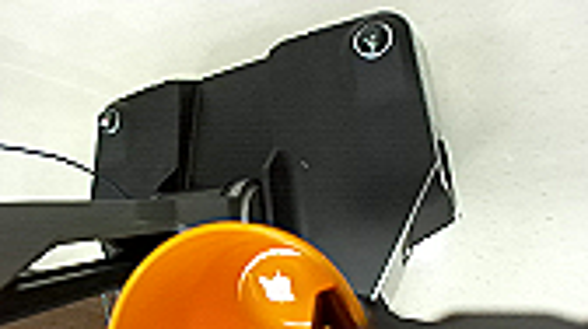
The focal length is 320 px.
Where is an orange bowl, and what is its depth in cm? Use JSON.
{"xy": [232, 285], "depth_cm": 16.4}
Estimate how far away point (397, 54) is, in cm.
44.4
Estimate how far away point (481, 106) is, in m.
0.639
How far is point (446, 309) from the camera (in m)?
0.648
